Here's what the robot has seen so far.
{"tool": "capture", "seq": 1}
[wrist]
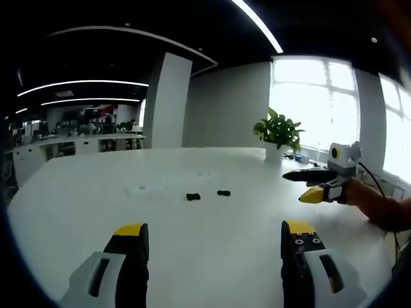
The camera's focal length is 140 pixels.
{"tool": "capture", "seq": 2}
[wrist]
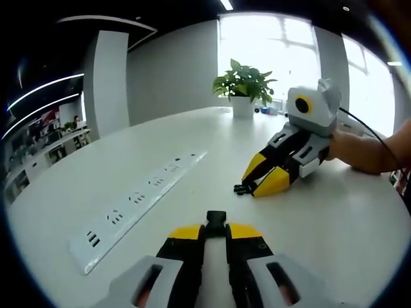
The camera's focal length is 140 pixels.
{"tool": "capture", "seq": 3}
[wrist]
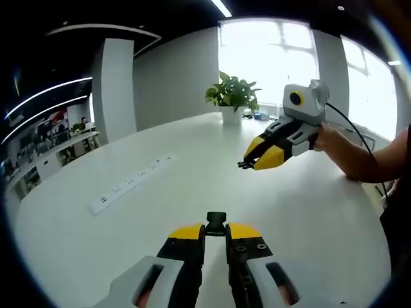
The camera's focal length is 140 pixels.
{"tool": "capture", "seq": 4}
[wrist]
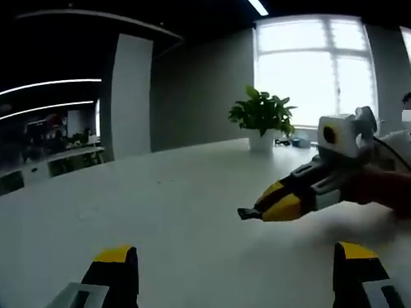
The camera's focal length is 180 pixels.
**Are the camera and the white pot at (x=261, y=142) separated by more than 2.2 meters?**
no

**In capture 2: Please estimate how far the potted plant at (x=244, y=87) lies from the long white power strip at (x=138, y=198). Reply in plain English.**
Estimated: 0.68 meters.

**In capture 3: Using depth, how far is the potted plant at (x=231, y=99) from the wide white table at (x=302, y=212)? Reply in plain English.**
About 0.71 meters, straight-line.

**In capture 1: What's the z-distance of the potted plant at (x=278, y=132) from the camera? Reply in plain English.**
Looks like 0.78 meters.

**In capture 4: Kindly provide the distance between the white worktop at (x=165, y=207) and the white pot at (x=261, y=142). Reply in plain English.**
Best guess: 0.72 meters.

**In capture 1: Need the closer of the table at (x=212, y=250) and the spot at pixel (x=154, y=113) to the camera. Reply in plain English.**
The table at (x=212, y=250), by the look of it.

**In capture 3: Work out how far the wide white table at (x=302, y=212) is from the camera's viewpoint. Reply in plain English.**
0.19 meters, roughly.

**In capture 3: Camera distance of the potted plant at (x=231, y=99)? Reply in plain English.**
It's 0.74 meters away.

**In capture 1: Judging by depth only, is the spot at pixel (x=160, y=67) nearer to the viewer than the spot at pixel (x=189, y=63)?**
yes

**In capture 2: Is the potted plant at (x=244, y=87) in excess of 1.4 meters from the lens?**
no

